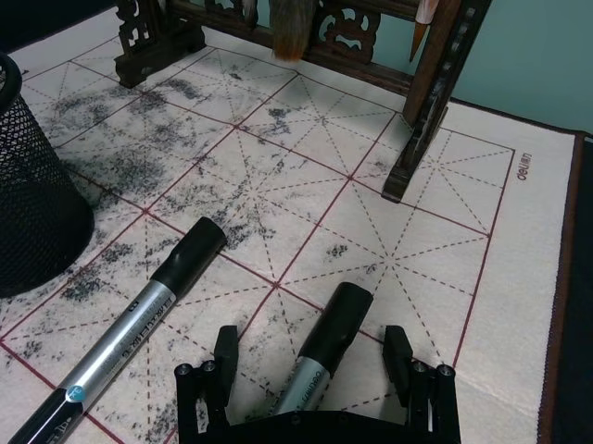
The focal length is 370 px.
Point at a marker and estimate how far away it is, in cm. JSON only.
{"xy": [58, 415], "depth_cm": 15.2}
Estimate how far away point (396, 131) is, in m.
0.300
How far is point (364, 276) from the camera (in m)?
0.213
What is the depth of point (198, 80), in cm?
33.4
